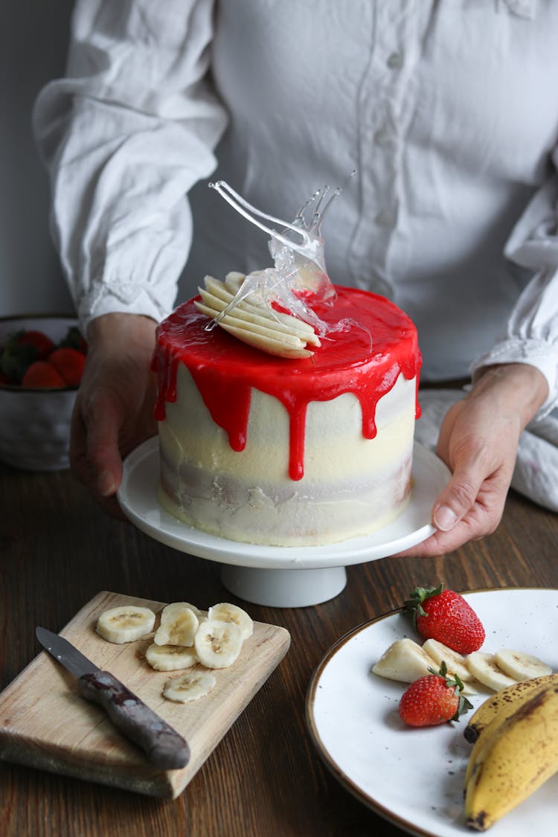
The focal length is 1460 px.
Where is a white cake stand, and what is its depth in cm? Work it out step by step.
Location: (280, 562)
Edge pixels: (127, 516), (423, 539)
Size in the image = √((423 - 127)² + (539 - 516)²) = 297 px
Actual size ≈ 20.8 cm
Depth = focal length · actual size / size in the image = 1460 · 20.8 / 297 = 102.2 cm
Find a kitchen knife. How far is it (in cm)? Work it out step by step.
Location: (120, 704)
Edge pixels: (38, 628), (185, 765)
Size in the image = √((185 - 38)² + (765 - 628)²) = 201 px
Actual size ≈ 11.8 cm
Depth = focal length · actual size / size in the image = 1460 · 11.8 / 201 = 85.7 cm
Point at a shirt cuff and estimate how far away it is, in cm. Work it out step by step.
Location: (120, 303)
Edge pixels: (77, 305), (172, 303)
Size in the image = √((172 - 77)² + (305 - 303)²) = 95 px
Actual size ≈ 7.7 cm
Depth = focal length · actual size / size in the image = 1460 · 7.7 / 95 = 118.3 cm
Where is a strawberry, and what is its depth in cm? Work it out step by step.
Location: (445, 618)
Edge pixels: (411, 594), (482, 643)
Size in the image = √((482 - 411)² + (643 - 594)²) = 86 px
Actual size ≈ 5.7 cm
Depth = focal length · actual size / size in the image = 1460 · 5.7 / 86 = 96.8 cm
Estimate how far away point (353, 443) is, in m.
0.971
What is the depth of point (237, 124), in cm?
127.1
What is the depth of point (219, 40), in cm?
122.8
